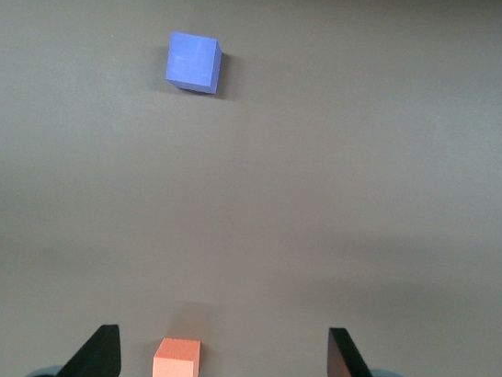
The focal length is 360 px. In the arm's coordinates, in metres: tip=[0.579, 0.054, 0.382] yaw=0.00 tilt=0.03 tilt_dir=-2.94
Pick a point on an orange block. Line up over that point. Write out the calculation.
Orange block: pixel (176, 367)
Going straight down, the gripper lands at: (247, 213)
Error right in the image ≈ -0.106 m
Error up in the image ≈ -0.222 m
Image right, in the arm's axes = (cos(yaw), sin(yaw)) = (cos(0.00), sin(0.00)) = (1.000, 0.000)
Image up, in the arm's axes = (-sin(yaw), cos(yaw)) = (0.000, 1.000)
Move = error right × image right + error up × image up = -0.106 × (1.000, 0.000) + (-0.222) × (0.000, 1.000) = (-0.106, -0.222) m
Goal = tip + move = (0.579, 0.054) + (-0.106, -0.222) = (0.473, -0.168) m
Length of the move = √((-0.106)² + (-0.222)²) = 0.246 m
Lined up before the move (within 0.02 m)? 0.246 ≥ 0.02, so no
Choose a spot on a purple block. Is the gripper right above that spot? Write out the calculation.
Purple block: pixel (194, 62)
Going straight down, the gripper lands at: (247, 213)
Error right in the image ≈ -0.064 m
Error up in the image ≈ 0.206 m
Image right, in the arm's axes = (cos(yaw), sin(yaw)) = (cos(0.00), sin(0.00)) = (1.000, 0.000)
Image up, in the arm's axes = (-sin(yaw), cos(yaw)) = (0.000, 1.000)
Move = error right × image right + error up × image up = -0.064 × (1.000, 0.000) + 0.206 × (0.000, 1.000) = (-0.064, 0.206) m
Goal = tip + move = (0.579, 0.054) + (-0.064, 0.206) = (0.515, 0.260) m
Length of the move = √((-0.064)² + 0.206²) = 0.216 m
Lined up (within 0.02 m)? 0.216 ≥ 0.02, so no
